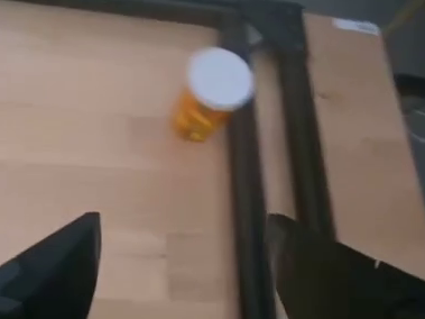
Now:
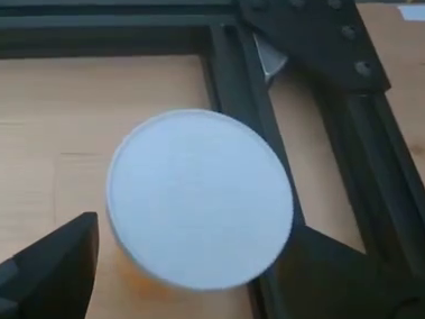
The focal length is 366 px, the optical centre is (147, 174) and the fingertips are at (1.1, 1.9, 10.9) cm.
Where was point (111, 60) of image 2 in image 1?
[169, 24]
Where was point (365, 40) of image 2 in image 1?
[301, 33]
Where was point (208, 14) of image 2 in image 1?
[223, 6]
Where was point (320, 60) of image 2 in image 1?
[278, 40]
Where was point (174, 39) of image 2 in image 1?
[204, 18]
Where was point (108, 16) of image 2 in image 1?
out of view
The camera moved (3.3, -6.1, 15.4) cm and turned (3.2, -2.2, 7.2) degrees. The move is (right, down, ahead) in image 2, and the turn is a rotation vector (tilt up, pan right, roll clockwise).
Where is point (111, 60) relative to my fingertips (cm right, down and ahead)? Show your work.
Same point in image 1: (169, 24)
Lens distortion: small
Without the rotation = (169, 24) rotated by (-3.2, 2.2, -7.2) degrees = (165, 45)
Shift in x = 165 − 111 = 54 px
Pixels from centre = 165 − 147 = 18 px
Depth = (focal length × move right − pixels from centre × move ahead) / shift = (366 × 3.3 − 18 × 15.4) / 54 = (1207.8 − 277.2) / 54 = 930.6 / 54 = 17.2 cm
Right of the camera = (x − centre x) × depth / focal length = (111 − 147) × 17.2 / 366 = -1.7 cm
Down from the camera = (y − centre y) × depth / focal length = (60 − 174) × 17.2 / 366 = -5.4 cm
From the fingertips = (right, down, depth) − fingertips = (-1.7, -5.4, 17.2) − (1.1, 1.9, 10.9) = (-2.8, -7.3, 6.3) cm
Between the fingers? no
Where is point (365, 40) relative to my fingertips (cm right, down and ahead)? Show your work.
Same point in image 1: (301, 33)
Lens distortion: small
Without the rotation = (301, 33) rotated by (-3.2, 2.2, -7.2) degrees = (297, 35)
Shift in x = 297 − 365 = -68 px
Pixels from centre = 297 − 147 = 150 px
Depth = (focal length × move right − pixels from centre × move ahead) / shift = (366 × 3.3 − 150 × 15.4) / (-68) = (1207.8 − 2310) / (-68) = -1102.2 / (-68) = 16.2 cm
Right of the camera ≈ 9.8 cm
Down from the camera ≈ -6.0 cm
From the fingertips = (right, down, depth) − fingertips = (9.8, -6.0, 16.2) − (1.1, 1.9, 10.9) = (8.7, -7.9, 5.3) cm
Between the fingers? no
